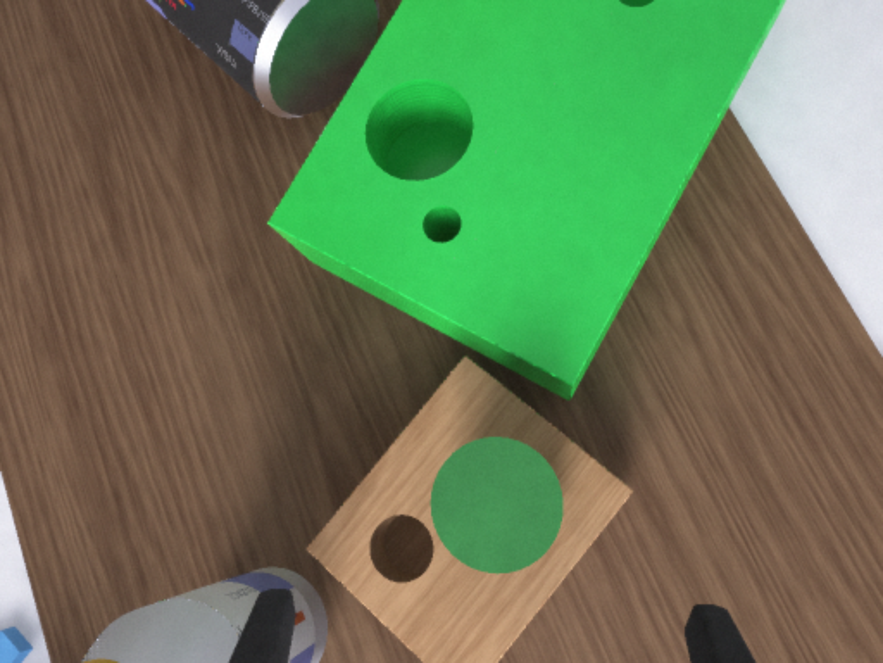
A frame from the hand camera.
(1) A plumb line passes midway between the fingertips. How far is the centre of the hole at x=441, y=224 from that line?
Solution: 112 mm
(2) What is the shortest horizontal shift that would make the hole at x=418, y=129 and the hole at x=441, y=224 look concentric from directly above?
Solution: 38 mm
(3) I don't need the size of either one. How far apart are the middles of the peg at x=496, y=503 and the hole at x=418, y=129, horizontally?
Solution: 133 mm
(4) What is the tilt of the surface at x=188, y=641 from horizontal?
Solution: 67 deg
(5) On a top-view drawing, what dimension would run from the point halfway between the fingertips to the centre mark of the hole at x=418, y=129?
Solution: 150 mm
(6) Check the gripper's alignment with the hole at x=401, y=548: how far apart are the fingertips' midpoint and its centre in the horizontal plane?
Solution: 42 mm
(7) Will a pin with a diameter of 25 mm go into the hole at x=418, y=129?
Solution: yes
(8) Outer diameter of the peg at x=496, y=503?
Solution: 38 mm
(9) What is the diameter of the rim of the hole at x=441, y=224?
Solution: 14 mm
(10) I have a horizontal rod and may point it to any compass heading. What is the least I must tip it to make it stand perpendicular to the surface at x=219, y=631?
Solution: 1 deg
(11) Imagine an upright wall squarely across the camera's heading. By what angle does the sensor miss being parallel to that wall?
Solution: 76 deg
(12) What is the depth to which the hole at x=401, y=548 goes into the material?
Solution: 22 mm
